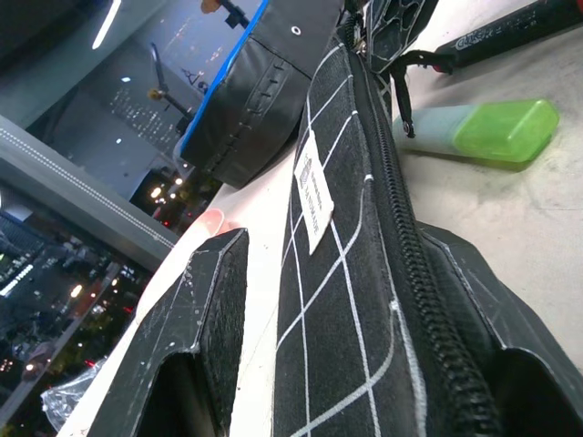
Query: Depth of the spot at pixel (387,411) from the viewer? A rough figure will do.
Result: 6 centimeters.
Query: Depth of the spot at pixel (457,314) from the viewer? A rough figure will do.
Result: 7 centimeters.
Query: Depth of the spot at pixel (539,222) from the viewer? A rough figure will do.
Result: 12 centimeters.
Query: Depth of the spot at pixel (365,391) from the viewer? A rough figure will do.
Result: 7 centimeters.
